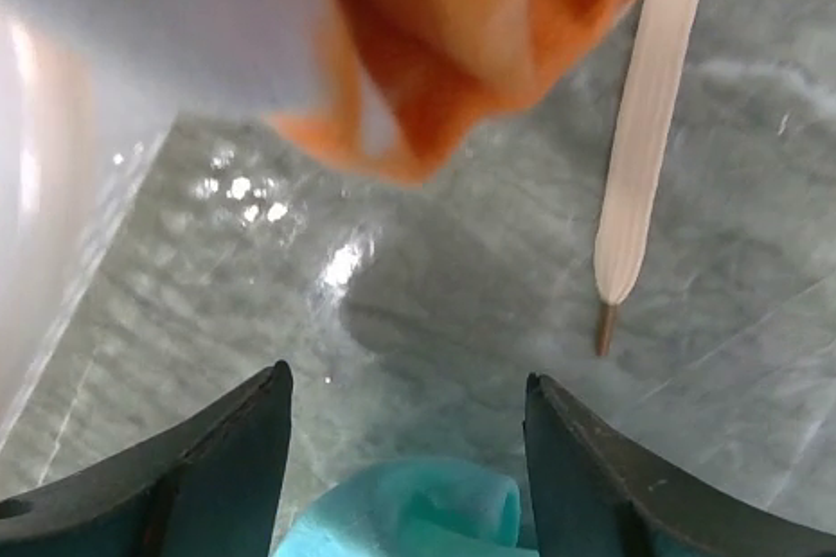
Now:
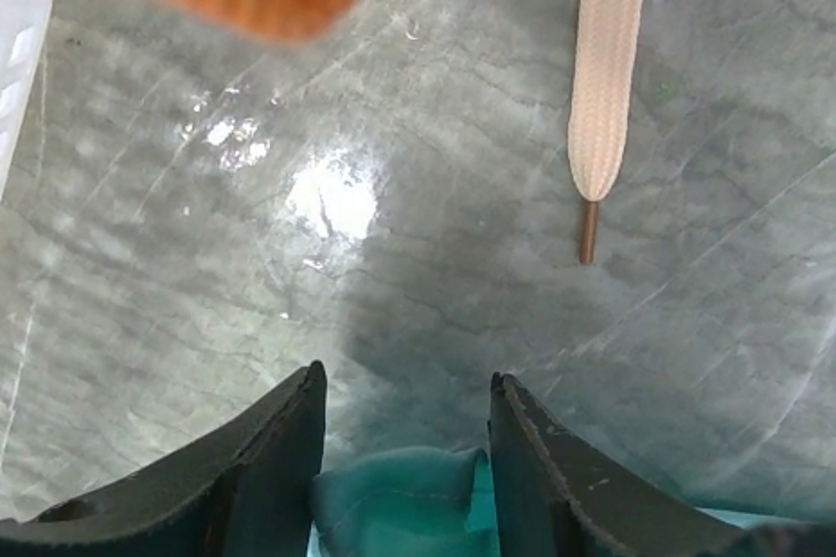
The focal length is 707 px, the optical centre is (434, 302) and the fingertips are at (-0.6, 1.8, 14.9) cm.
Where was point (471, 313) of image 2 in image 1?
[495, 392]
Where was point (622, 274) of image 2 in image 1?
[631, 368]
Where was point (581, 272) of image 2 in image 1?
[595, 364]
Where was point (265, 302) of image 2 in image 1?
[309, 366]
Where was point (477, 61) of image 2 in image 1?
[521, 179]
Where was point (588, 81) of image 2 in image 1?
[616, 201]
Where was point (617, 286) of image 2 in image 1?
[626, 379]
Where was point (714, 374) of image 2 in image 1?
[706, 464]
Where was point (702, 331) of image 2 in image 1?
[697, 425]
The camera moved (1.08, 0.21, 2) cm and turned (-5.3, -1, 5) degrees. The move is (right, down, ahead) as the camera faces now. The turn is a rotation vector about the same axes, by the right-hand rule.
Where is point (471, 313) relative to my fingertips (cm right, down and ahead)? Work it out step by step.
Match in image 1: (495, 392)
Lens distortion: small
Corrected for the turn = (495, 392) rotated by (5.3, 1, -5) degrees = (512, 320)
Shift in x = 512 - 471 = 41 px
Pixels from centre = 512 - 434 = 78 px
Depth = (focal length * move right - pixels from centre * move ahead) / shift = (707 * 1.08 - 78 * 2) / 41 = (763.56 - 156) / 41 = 607.56 / 41 = 14.8 cm
Right of the camera = (x - centre x) * depth / focal length = (471 - 434) * 14.8 / 707 = 0.8 cm
Down from the camera = (y - centre y) * depth / focal length = (313 - 302) * 14.8 / 707 = 0.2 cm
Offset = (right, down, depth) - fingertips = (0.8, 0.2, 14.8) - (-0.6, 1.8, 14.9) = (1.4, -1.6, -0.1) cm
Is that point where the fingertips would close? maybe
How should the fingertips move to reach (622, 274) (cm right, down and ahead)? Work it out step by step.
Match in image 1: (631, 368)
Lens distortion: small
Corrected for the turn = (631, 368) rotated by (5.3, 1, -5) degrees = (646, 285)
Shift in x = 646 - 622 = 24 px
Pixels from centre = 646 - 434 = 212 px
Depth = (focal length * move right - pixels from centre * move ahead) / shift = (707 * 1.08 - 212 * 2) / 24 = (763.56 - 424) / 24 = 339.56 / 24 = 14.1 cm
Right of the camera = (x - centre x) * depth / focal length = (622 - 434) * 14.1 / 707 = 3.7 cm
Down from the camera = (y - centre y) * depth / focal length = (274 - 302) * 14.1 / 707 = -0.6 cm
Offset = (right, down, depth) - fingertips = (3.7, -0.6, 14.1) - (-0.6, 1.8, 14.9) = (4.3, -2.4, -0.8) cm
Is that point where the fingertips would close? no
